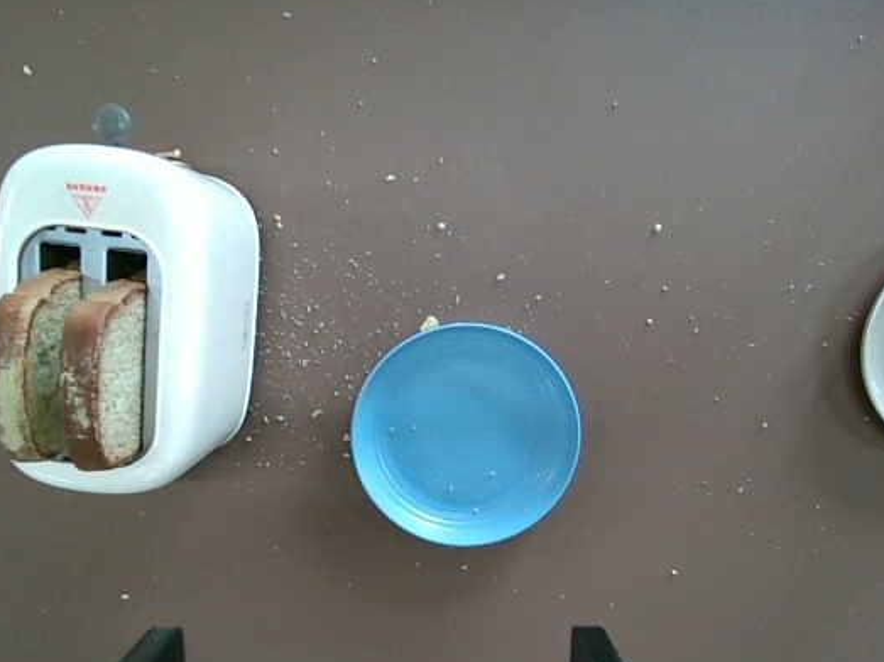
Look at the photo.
### Facing the lens head-on, would the white toaster be off to your right or left?
Right

### For the longest reach from an image edge to the white toaster, should the arm enter from the left or right edge?
Right

